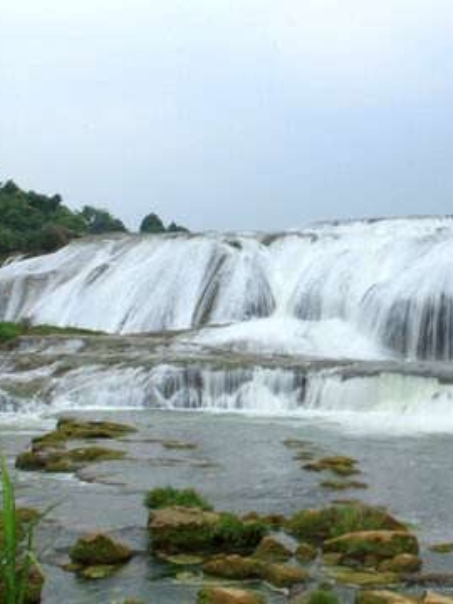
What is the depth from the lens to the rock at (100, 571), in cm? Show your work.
Edge pixels: (80, 572), (119, 569)
Physical size parallel to the image plane ≈ 34.3 cm
Size in the image = sqrt((119 - 80)^2 + (572 - 569)^2) = 39 px
Focal length ≈ 780 px
Depth = focal length * physical size / size in the image = 780 * 34.3 / 39 = 686.0 cm
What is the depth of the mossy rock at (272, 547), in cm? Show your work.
Edge pixels: (251, 555), (293, 555)
Physical size parallel to the image plane ≈ 38.3 cm
Size in the image = 293 - 251 = 42 px
Depth = focal length * physical size / size in the image = 780 * 38.3 / 42 = 711.3 cm
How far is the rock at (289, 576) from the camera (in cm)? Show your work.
Edge pixels: (263, 573), (310, 579)
Physical size parallel to the image plane ≈ 40.1 cm
Size in the image = sqrt((310 - 263)^2 + (579 - 573)^2) = 47 px
Depth = focal length * physical size / size in the image = 780 * 40.1 / 47 = 665.5 cm
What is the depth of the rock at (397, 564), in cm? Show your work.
Edge pixels: (379, 564), (422, 564)
Physical size parallel to the image plane ≈ 38.5 cm
Size in the image = 422 - 379 = 43 px
Depth = focal length * physical size / size in the image = 780 * 38.5 / 43 = 698.4 cm
